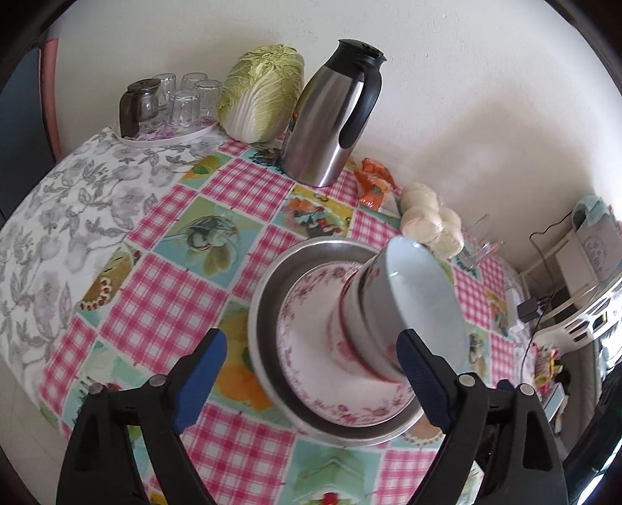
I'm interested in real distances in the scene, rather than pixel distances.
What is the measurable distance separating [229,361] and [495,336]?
0.521 metres

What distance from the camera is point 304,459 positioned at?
192mm

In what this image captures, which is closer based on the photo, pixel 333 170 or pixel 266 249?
pixel 266 249

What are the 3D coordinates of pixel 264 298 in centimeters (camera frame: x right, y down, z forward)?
(-4.1, 2.8, 21.5)

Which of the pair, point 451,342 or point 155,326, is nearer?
point 451,342

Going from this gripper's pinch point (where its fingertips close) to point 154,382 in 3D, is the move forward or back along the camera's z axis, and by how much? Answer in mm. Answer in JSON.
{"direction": "back", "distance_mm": 67}

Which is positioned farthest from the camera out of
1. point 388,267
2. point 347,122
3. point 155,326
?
point 347,122

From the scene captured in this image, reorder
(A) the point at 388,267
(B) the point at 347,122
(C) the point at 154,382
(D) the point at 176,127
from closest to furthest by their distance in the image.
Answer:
1. (C) the point at 154,382
2. (A) the point at 388,267
3. (B) the point at 347,122
4. (D) the point at 176,127

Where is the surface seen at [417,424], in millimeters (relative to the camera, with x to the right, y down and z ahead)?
(146, 214, 249)

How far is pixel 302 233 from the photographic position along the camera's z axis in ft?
1.149

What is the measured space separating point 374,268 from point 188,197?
29.7 centimetres

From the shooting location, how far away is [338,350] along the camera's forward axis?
0.193 m

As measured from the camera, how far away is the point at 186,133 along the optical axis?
380mm

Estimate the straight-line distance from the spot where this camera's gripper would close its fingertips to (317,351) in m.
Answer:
0.117

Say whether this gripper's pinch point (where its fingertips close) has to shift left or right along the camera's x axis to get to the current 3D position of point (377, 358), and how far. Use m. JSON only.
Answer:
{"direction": "right", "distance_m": 0.048}

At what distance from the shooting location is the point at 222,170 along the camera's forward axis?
0.364 meters

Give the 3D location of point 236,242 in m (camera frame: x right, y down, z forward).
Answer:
(-0.097, -0.032, 0.307)

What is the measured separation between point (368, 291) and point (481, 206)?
628mm

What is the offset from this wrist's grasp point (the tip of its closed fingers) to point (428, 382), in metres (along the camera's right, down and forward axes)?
(0.046, 0.010, -0.054)

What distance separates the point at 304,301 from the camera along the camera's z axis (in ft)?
0.817

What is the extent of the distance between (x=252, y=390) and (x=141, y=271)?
0.630ft

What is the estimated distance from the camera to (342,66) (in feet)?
0.842

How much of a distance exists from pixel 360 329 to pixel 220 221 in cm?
24.9

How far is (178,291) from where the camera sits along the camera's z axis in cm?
24.6

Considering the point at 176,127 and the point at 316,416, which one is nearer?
the point at 316,416

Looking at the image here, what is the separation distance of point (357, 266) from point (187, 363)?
23.0cm

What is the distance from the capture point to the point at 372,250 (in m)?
0.300
